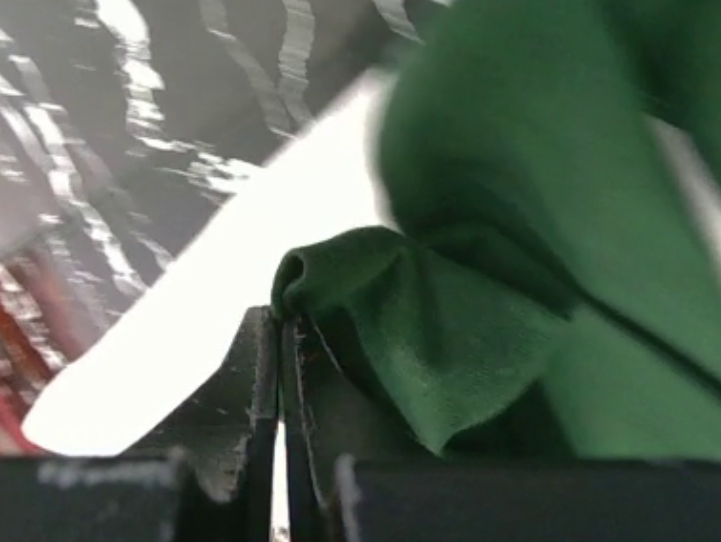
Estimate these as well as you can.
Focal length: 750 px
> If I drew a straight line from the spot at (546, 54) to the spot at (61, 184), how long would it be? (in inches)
10.8
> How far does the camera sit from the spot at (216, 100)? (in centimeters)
22.9
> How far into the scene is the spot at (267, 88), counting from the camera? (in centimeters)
21.0
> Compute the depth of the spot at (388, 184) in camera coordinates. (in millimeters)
170
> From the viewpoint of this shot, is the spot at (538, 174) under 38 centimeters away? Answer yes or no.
Yes
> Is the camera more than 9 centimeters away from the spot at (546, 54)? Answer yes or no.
Yes
